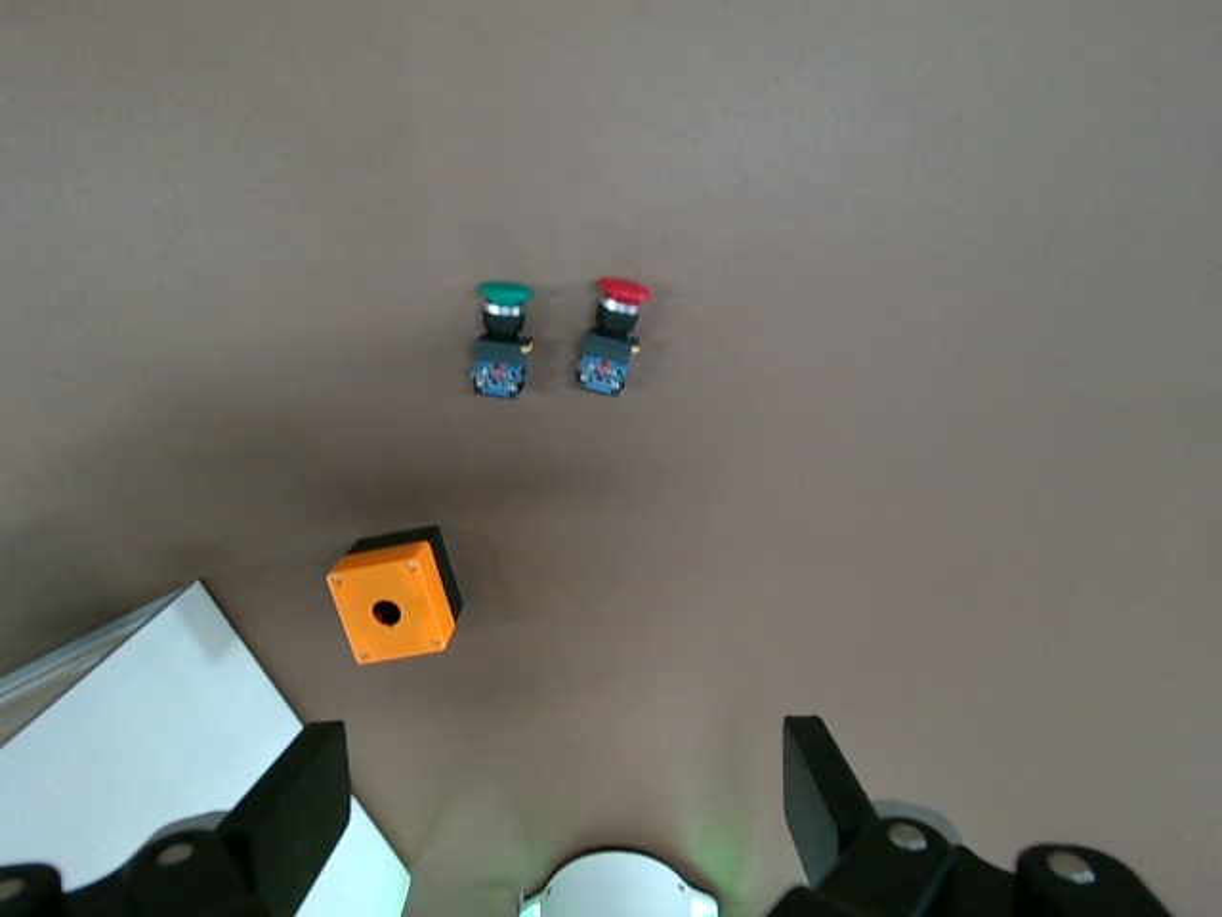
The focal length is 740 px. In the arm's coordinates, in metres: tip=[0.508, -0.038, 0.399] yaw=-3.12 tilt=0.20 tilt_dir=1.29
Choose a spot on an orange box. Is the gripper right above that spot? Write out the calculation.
Orange box: at (392, 587)
Going straight down, the gripper lands at: (626, 384)
Error right in the image ~ -0.172 m
Error up in the image ~ -0.143 m
Image right, in the arm's axes = (cos(yaw), sin(yaw)) = (cos(-3.12), sin(-3.12)) = (-1.000, -0.022)
Image up, in the arm's axes = (-sin(yaw), cos(yaw)) = (0.022, -1.000)
Move = error right * image right + error up * image up = -0.172 * (-1.000, -0.022) + (-0.143) * (0.022, -1.000) = (0.169, 0.147) m
Target = tip + move = (0.508, -0.038) + (0.169, 0.147) = (0.677, 0.109) m
Length of the move = sqrt(0.169**2 + 0.147**2) = 0.224 m
Lined up (within 0.02 m)? 0.224 >= 0.02, so no
